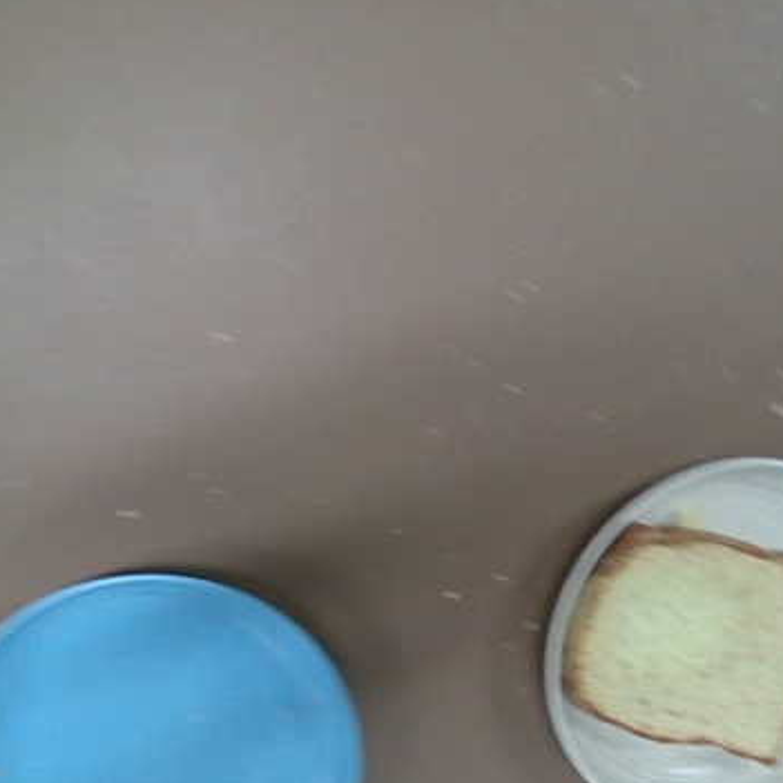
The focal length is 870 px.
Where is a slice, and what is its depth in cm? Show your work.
Location: (701, 630)
Endpoints: (679, 742), (724, 537)
Apparent size = sqrt((724 - 679)^2 + (742 - 537)^2) = 210 px
Physical size: about 11.0 cm
Depth = focal length * physical size / apparent size = 870 * 11.0 / 210 = 45.6 cm
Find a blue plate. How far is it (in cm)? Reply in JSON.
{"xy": [161, 737], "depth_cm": 42.1}
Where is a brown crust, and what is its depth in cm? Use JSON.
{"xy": [636, 536], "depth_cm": 42.6}
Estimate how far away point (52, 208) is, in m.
0.374
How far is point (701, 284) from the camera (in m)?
0.423
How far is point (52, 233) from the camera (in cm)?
37.6
